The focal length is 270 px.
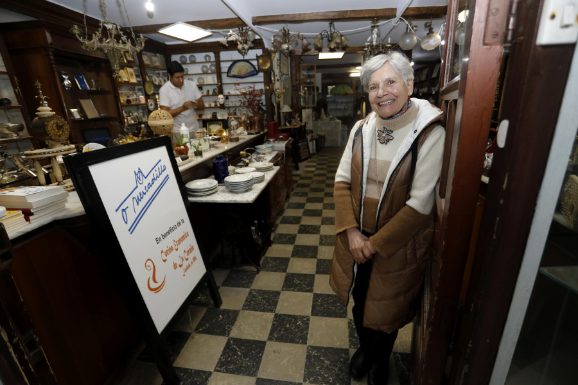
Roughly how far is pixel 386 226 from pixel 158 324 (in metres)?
1.34

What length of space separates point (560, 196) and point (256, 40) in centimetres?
695

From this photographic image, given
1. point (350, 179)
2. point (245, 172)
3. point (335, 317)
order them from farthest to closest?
point (245, 172) → point (335, 317) → point (350, 179)

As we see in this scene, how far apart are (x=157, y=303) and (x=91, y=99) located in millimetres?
5152

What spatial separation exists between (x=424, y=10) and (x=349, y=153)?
5.02 metres

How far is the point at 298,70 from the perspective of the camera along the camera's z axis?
323 inches

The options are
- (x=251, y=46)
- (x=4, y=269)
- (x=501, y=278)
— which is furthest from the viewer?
(x=251, y=46)

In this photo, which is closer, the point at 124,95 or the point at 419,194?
the point at 419,194

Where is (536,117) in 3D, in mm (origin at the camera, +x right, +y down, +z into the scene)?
(425, -130, 467)

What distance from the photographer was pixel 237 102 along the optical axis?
23.7 feet

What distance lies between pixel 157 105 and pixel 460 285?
710 cm

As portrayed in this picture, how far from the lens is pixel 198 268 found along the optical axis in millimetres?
1979

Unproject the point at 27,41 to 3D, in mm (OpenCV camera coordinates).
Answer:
(-3750, -2172, 3906)

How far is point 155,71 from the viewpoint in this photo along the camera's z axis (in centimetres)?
689

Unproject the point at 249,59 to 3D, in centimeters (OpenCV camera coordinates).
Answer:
(-100, -336, 685)

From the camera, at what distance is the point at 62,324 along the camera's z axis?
1.37 m

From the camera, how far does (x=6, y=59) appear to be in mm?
3609

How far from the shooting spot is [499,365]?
0.62 meters

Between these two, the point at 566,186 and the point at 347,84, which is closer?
the point at 566,186

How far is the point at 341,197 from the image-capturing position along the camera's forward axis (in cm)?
151

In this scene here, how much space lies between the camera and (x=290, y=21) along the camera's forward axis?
17.2 feet

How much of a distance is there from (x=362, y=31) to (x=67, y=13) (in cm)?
578

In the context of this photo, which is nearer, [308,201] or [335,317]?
[335,317]
